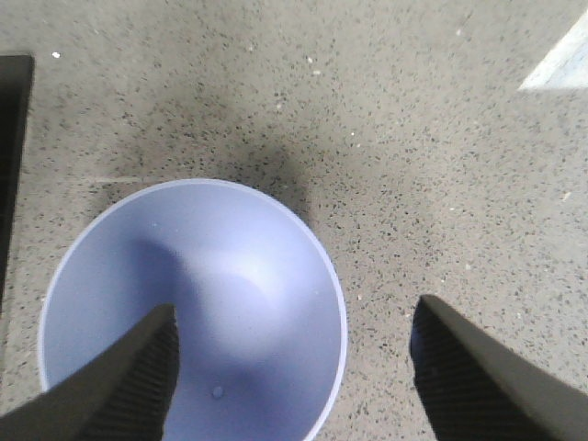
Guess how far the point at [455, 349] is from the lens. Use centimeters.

9.0 cm, roughly.

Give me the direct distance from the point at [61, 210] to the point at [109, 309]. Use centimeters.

Just about 8.7 cm.

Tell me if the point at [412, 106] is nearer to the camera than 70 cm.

yes

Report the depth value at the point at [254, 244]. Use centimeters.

Its depth is about 27.6 cm.

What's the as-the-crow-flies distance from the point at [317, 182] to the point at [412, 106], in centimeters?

Roughly 8.6 cm in a straight line.

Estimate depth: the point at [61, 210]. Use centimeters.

Estimated at 30.8 cm.

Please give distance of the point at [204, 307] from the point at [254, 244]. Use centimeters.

Straight line: 5.0 cm.

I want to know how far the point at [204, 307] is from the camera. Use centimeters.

Approximately 27.9 cm.

